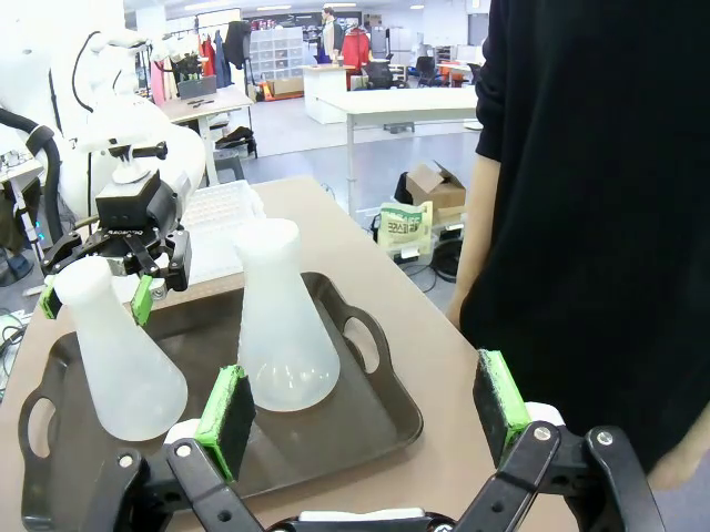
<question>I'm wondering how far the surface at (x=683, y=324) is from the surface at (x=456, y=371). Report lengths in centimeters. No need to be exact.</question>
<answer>In the real scene, the surface at (x=456, y=371) and the surface at (x=683, y=324) are separated by 24 cm, point to point.</answer>
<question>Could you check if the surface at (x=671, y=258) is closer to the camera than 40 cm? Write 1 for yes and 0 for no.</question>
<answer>1</answer>
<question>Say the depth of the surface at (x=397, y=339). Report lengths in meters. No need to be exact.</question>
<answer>Seen from the camera, the surface at (x=397, y=339) lies at a depth of 0.46 m.</answer>
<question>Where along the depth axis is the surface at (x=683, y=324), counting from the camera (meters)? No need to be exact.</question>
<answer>The camera sees the surface at (x=683, y=324) at a depth of 0.24 m.</answer>
